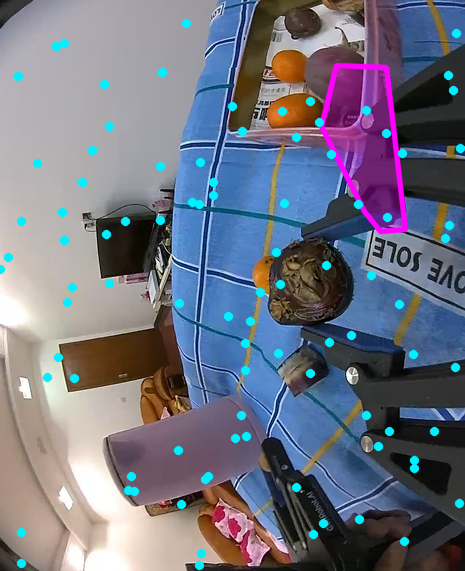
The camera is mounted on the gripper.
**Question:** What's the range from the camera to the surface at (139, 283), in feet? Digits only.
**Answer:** 8.8

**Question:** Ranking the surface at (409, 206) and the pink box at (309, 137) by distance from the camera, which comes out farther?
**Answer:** pink box at (309, 137)

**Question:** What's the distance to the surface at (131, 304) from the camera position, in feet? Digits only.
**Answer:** 10.3

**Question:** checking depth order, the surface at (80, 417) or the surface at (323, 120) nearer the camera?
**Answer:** surface at (323, 120)

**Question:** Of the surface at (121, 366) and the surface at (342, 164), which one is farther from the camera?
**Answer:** surface at (121, 366)

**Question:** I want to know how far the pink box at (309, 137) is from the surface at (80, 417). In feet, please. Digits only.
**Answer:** 15.2

